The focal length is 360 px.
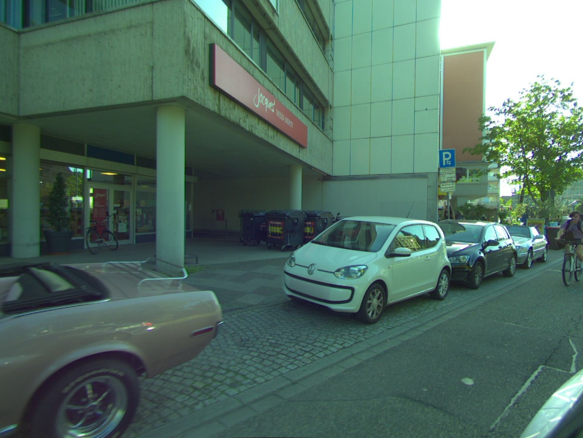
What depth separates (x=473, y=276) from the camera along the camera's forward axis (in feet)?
25.9

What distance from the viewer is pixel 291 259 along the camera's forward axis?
5.96 metres

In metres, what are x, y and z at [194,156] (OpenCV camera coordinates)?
(-4.02, -2.50, 14.74)

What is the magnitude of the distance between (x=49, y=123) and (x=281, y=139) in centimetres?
699

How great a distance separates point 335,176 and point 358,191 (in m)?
1.67

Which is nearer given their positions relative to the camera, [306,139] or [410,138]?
[306,139]

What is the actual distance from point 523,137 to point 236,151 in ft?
106

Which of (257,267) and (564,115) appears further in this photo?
(564,115)

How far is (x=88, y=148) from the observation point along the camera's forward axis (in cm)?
1198

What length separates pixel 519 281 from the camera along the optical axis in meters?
9.08

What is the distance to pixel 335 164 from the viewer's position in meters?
21.4

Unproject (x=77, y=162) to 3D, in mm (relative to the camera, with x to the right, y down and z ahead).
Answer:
(-6989, -1764, 11494)

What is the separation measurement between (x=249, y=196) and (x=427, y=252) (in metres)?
18.0

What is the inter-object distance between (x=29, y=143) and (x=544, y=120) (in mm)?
41171

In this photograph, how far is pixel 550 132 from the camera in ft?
113

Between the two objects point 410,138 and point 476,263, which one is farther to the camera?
point 410,138

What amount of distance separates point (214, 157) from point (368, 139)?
9570 mm

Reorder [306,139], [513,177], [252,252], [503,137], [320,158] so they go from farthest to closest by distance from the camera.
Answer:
[503,137] → [513,177] → [320,158] → [306,139] → [252,252]

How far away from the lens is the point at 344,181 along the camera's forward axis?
20.9 m

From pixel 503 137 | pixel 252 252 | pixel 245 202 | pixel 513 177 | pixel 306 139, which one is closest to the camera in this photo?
pixel 252 252

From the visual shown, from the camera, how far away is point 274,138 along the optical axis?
1205 centimetres

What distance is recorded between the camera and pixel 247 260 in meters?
9.96

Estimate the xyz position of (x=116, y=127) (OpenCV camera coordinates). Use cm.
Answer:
(-489, -245, 984)
